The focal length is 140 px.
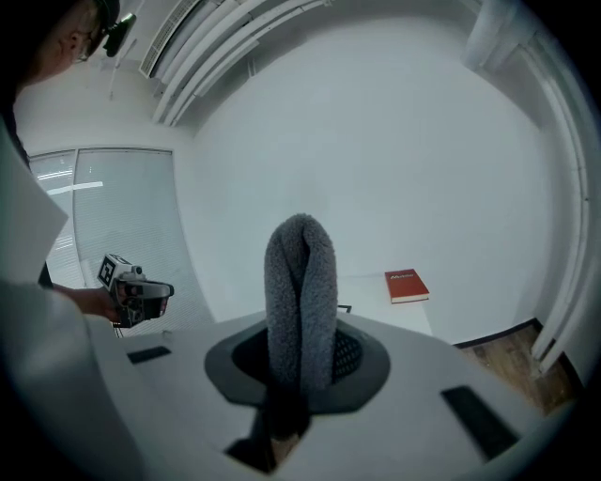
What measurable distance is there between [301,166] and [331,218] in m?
0.385

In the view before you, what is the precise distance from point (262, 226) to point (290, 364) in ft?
3.474

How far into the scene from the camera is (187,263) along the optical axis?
1241 mm

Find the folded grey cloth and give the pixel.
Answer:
[300,302]

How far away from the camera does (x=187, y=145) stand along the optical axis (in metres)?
1.264

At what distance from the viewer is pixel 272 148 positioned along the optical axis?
0.911m

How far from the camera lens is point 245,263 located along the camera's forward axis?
122.4cm

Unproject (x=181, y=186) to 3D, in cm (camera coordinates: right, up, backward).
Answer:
(-132.4, 58.8, -124.0)

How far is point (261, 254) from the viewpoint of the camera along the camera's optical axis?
1123 mm

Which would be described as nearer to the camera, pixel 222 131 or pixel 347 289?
pixel 347 289

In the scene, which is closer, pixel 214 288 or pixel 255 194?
pixel 255 194

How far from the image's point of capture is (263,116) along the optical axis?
88.7cm

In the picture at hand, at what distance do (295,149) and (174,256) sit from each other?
1478 mm

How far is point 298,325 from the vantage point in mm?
68

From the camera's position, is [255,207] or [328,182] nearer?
[328,182]

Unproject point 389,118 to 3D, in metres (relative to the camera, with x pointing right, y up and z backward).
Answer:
(0.486, 0.668, -0.565)

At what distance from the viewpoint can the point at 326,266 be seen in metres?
0.070

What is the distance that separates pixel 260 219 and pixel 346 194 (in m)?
0.649
